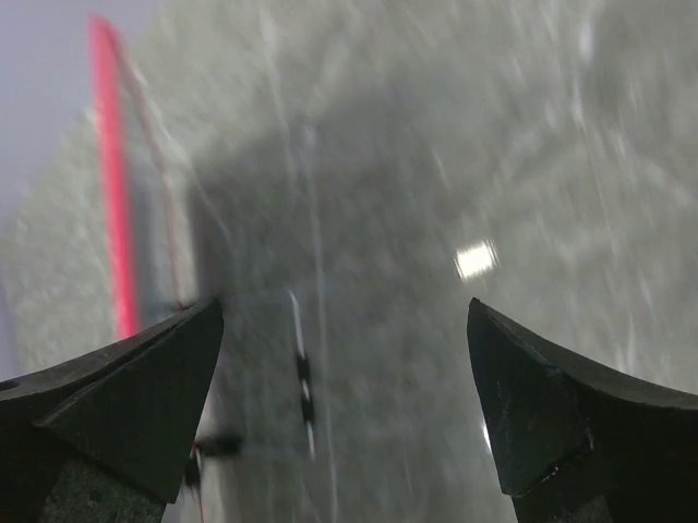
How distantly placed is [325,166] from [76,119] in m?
0.44

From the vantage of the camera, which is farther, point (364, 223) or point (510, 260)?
point (364, 223)

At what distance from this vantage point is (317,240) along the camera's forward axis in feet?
1.30

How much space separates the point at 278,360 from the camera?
42.1cm

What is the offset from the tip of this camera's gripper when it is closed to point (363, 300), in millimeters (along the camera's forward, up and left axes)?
(219, -17, -10)

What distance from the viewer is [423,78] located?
13.49 inches

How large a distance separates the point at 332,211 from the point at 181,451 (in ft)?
0.95

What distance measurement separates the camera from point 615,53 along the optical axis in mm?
269

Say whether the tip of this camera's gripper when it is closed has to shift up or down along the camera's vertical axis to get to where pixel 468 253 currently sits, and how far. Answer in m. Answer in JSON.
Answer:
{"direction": "up", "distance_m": 0.023}

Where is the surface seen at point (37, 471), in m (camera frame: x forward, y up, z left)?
(0.066, -0.033, 0.050)

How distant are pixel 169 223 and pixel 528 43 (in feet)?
1.43

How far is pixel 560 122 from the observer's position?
0.936 ft

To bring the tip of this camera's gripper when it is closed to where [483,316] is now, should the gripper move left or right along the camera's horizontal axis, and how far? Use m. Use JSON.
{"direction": "right", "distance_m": 0.044}

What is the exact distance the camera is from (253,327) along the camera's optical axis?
0.44 meters

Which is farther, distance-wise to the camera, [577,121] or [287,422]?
[287,422]

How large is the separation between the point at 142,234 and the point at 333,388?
33.3 cm

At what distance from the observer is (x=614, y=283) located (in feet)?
0.88

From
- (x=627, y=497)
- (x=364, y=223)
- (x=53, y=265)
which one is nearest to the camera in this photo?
(x=627, y=497)

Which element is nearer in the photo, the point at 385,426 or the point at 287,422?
the point at 385,426

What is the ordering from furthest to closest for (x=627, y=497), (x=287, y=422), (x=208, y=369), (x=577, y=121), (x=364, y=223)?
(x=287, y=422), (x=364, y=223), (x=577, y=121), (x=208, y=369), (x=627, y=497)

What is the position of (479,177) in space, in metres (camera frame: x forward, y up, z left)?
(0.316, 0.061, -0.090)

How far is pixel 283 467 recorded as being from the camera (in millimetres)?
415

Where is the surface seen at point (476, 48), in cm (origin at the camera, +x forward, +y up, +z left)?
(31.9, 15.8, -8.9)

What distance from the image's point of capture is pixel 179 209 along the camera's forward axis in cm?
51.8

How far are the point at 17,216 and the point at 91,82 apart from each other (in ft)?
1.19

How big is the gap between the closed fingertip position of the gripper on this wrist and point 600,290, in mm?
201

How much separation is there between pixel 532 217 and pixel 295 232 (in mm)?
216
